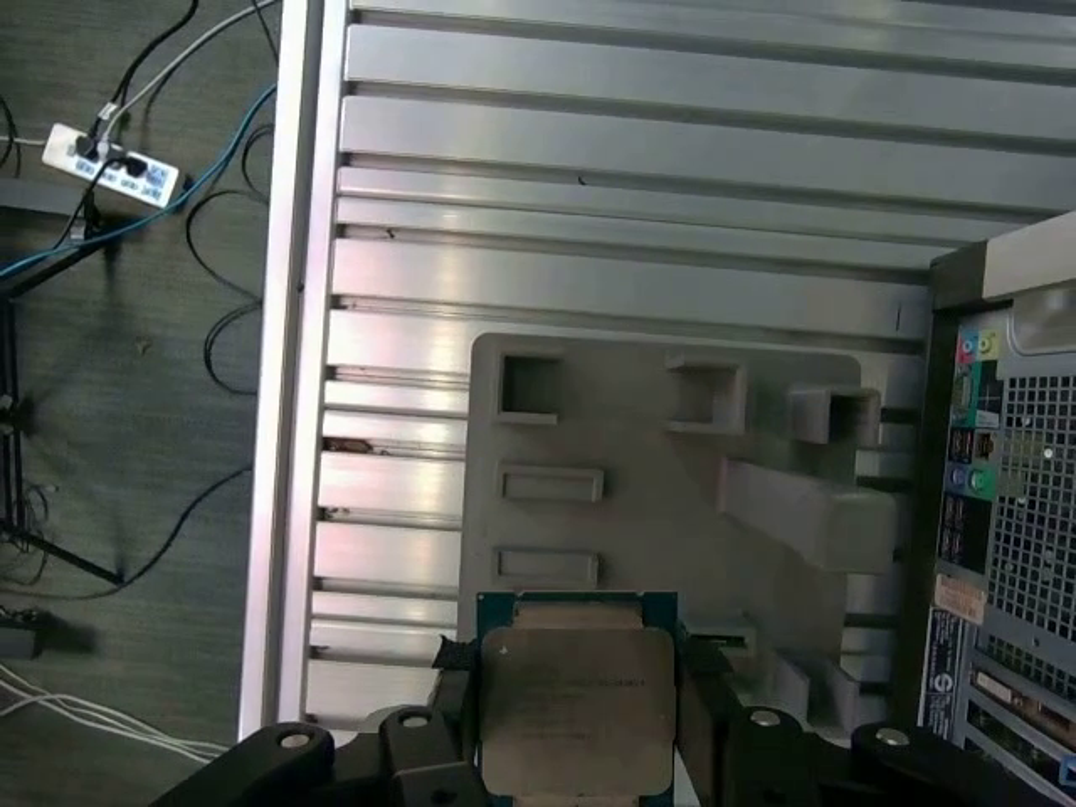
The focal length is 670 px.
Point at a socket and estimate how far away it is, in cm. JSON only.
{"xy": [158, 184], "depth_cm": 115.1}
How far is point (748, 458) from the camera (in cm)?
36.8
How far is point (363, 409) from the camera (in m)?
0.37
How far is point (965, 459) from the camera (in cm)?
34.3
